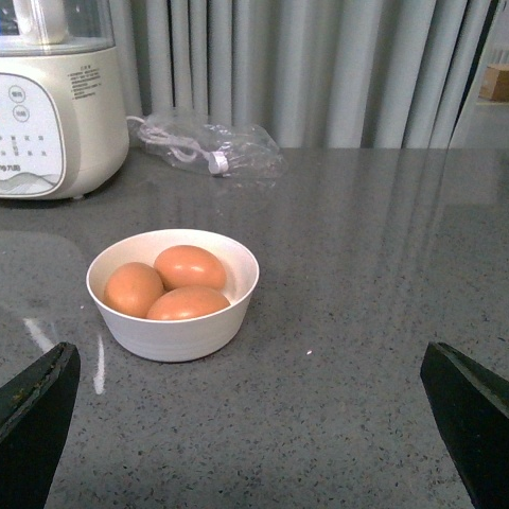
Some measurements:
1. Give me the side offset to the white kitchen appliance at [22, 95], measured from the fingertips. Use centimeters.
Left 19.5 cm.
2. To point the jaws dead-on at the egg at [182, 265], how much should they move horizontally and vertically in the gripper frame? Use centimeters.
Left 2.8 cm, then down 9.0 cm.
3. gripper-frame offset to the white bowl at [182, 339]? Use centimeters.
Left 2.4 cm, then down 10.1 cm, then forward 12.2 cm.
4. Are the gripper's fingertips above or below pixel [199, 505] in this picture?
Above.
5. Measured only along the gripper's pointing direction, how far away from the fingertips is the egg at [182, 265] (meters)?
0.192 m.
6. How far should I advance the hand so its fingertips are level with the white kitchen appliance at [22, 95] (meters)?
0.368 m.
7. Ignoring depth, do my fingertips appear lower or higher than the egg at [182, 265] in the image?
Lower.
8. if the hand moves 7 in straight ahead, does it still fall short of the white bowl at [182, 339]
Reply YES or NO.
NO.
